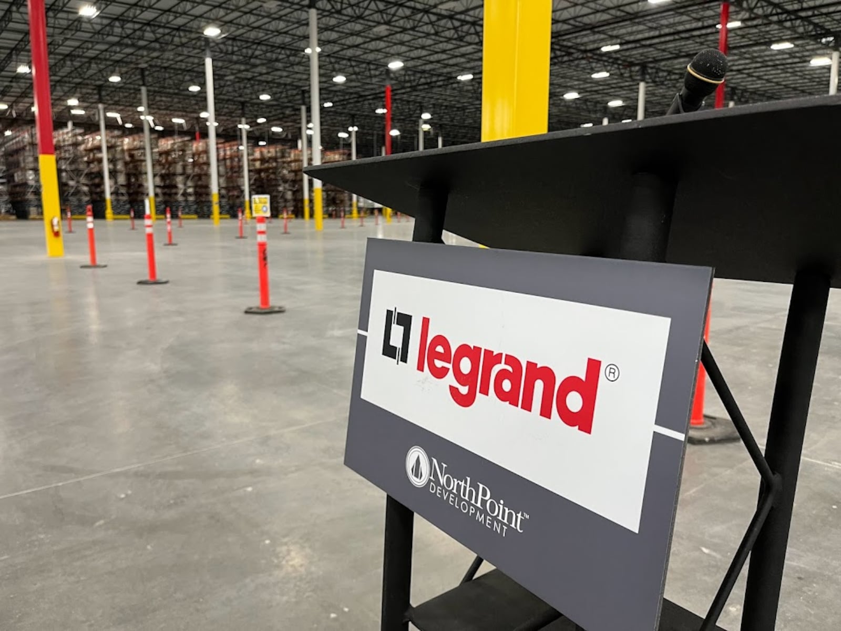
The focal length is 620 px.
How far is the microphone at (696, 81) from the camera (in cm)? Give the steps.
Edge pixels: (716, 49), (688, 112)
Real span parallel to the image plane ~ 10.4 cm
Span in pixels = sqrt((716 - 688)**2 + (112 - 49)**2) = 69 px
Depth = focal length * real span / span in pixels = 620 * 10.4 / 69 = 93.4 cm
